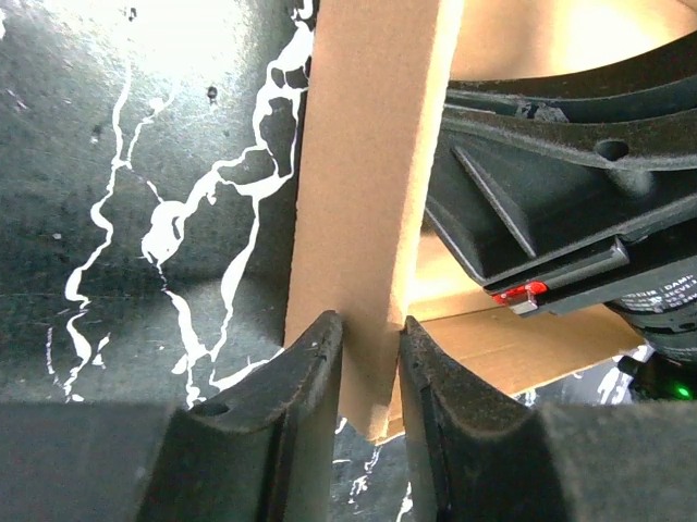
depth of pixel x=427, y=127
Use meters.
Around 0.11 m.

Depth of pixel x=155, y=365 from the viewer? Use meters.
It's roughly 0.16 m from the lens.

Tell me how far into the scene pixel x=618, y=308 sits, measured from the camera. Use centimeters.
I'd say 19 cm.

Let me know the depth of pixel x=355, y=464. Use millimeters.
It's about 240 mm away.

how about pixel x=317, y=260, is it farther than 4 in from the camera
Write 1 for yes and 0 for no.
1

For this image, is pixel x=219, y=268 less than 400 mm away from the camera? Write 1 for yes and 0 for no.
1

